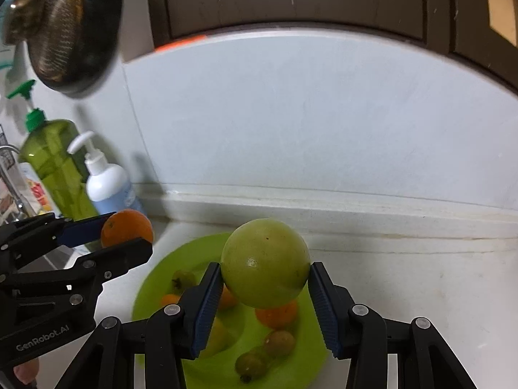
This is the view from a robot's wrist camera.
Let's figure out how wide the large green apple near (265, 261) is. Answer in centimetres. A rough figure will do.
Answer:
5 cm
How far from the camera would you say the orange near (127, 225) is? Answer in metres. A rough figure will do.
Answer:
0.13 m
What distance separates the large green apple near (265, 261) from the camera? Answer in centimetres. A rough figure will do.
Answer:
10 cm
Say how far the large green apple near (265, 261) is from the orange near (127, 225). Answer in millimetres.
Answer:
99 mm
